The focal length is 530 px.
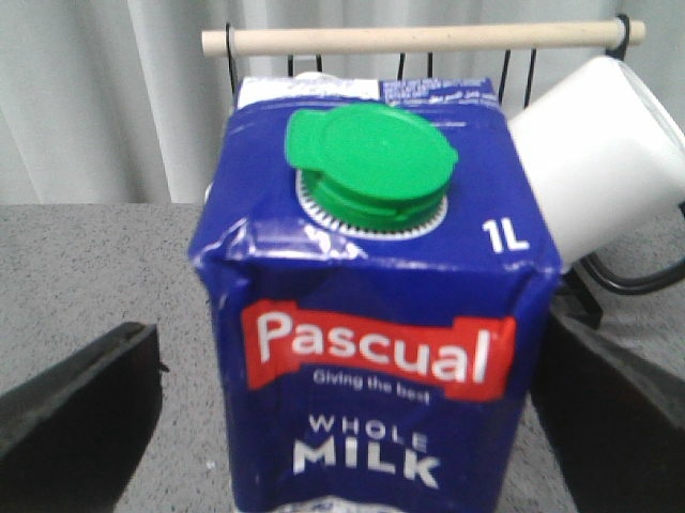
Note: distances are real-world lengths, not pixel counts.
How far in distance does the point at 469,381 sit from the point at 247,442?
0.052 m

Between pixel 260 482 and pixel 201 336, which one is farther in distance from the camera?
pixel 201 336

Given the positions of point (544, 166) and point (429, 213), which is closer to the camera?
point (429, 213)

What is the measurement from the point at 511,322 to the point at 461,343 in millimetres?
10

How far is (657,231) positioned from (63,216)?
0.494 m

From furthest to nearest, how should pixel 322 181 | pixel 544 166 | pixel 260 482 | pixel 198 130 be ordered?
pixel 198 130 → pixel 544 166 → pixel 260 482 → pixel 322 181

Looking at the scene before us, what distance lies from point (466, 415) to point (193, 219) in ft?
1.211

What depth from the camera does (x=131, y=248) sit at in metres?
0.411

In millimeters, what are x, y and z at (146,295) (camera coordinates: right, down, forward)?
(-137, 42, 368)

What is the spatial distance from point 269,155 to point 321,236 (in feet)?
0.082

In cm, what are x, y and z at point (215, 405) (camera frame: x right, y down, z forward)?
(-7.1, 9.4, 29.3)

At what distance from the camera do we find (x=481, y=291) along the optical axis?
0.097 metres

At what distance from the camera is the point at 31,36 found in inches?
15.46

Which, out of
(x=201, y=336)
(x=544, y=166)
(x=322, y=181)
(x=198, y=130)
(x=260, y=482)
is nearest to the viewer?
(x=322, y=181)

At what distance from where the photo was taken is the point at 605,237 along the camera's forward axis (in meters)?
0.277

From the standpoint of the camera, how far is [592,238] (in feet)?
0.906

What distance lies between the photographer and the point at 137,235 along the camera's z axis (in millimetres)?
425

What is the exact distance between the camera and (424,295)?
9.8 cm

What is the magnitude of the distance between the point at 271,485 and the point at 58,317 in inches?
10.96

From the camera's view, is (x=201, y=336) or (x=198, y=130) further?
(x=198, y=130)

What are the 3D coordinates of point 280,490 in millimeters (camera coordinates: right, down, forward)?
(-15, 62, 130)

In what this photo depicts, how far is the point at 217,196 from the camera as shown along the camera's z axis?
105 millimetres

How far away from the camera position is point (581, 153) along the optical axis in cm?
25.1
